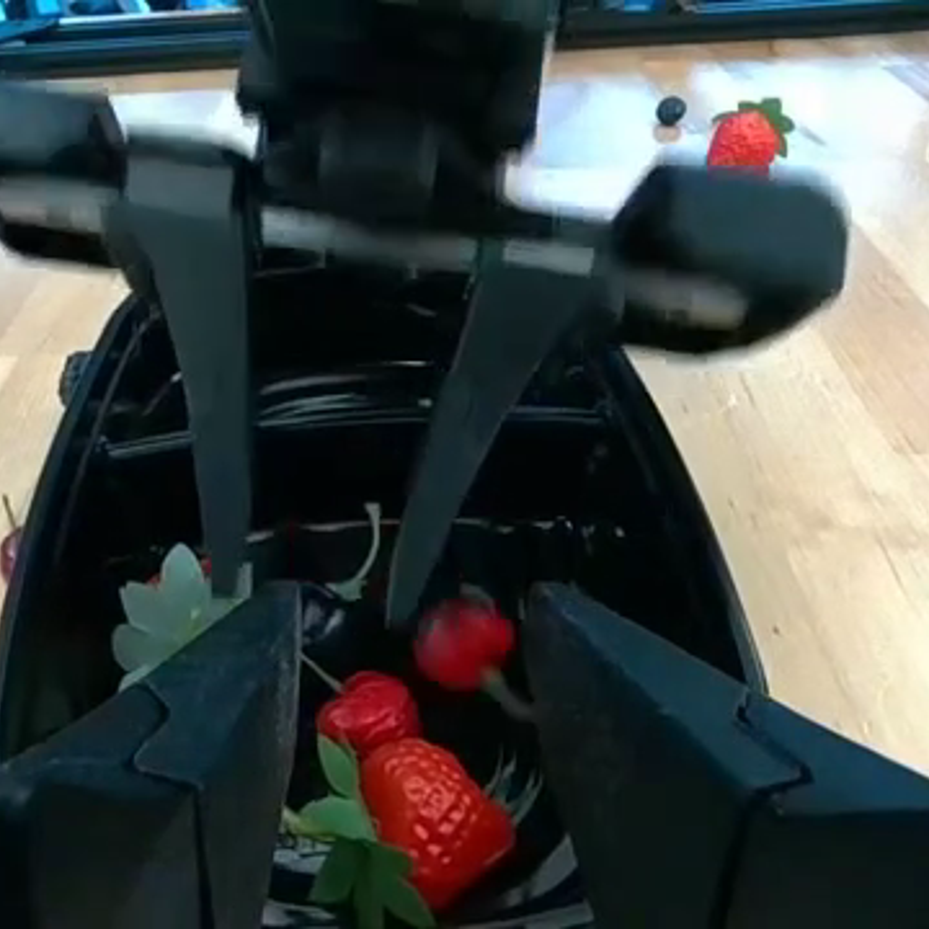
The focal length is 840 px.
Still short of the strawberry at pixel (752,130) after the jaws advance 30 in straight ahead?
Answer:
No.
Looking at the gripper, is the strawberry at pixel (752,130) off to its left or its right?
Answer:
Right.
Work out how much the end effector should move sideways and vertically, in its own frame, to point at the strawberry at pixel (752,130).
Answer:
7.3 in right and 2.9 in up.
